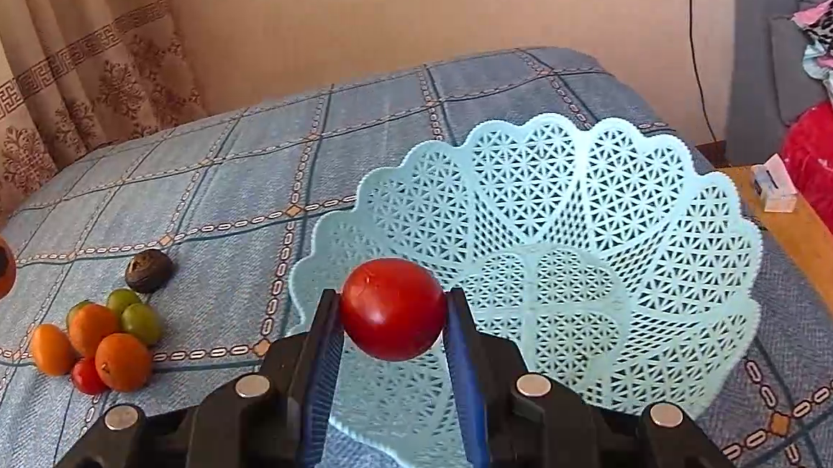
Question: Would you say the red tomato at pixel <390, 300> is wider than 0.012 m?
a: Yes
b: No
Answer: a

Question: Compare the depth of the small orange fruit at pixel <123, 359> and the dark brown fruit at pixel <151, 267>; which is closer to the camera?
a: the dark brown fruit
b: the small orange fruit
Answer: b

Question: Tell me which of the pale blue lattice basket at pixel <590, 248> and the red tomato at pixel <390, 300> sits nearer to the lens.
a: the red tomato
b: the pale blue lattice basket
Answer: a

